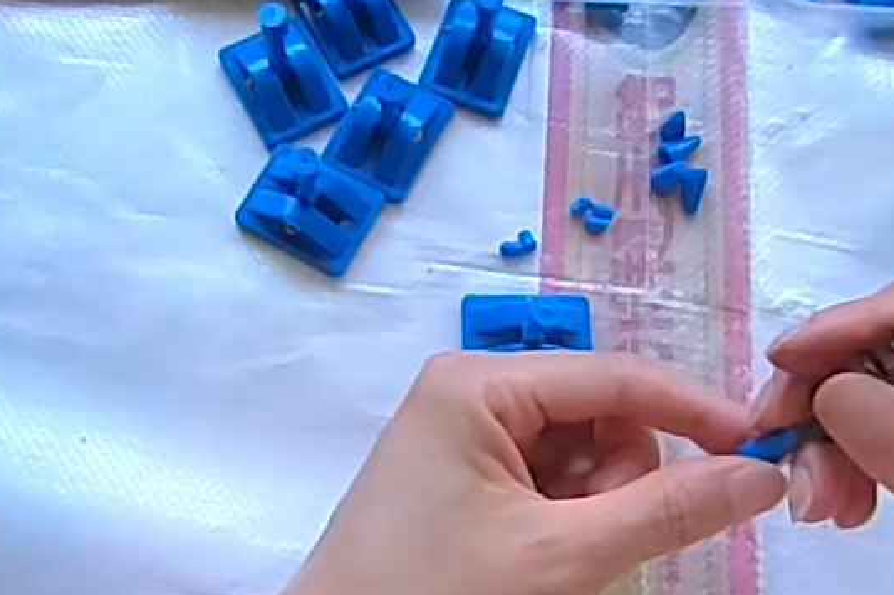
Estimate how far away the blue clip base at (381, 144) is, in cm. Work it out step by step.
Endpoints: (417, 84), (361, 179)
Real size ≈ 4.0 cm
Size in the image = √((417 - 361)² + (179 - 84)²) = 110 px
Focal length ≈ 1040 px
Depth = focal length · real size / size in the image = 1040 · 4.0 / 110 = 37.8 cm
